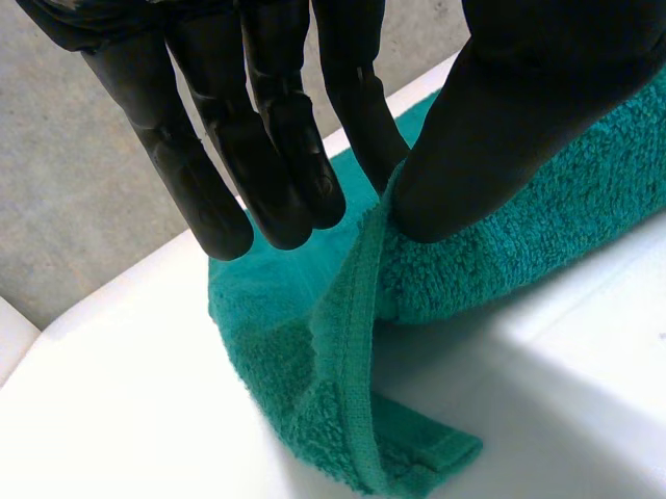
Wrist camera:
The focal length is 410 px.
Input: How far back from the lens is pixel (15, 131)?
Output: Around 51.4 centimetres
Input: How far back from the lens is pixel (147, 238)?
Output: Around 60.1 centimetres
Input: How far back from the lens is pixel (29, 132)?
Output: Around 51.9 centimetres
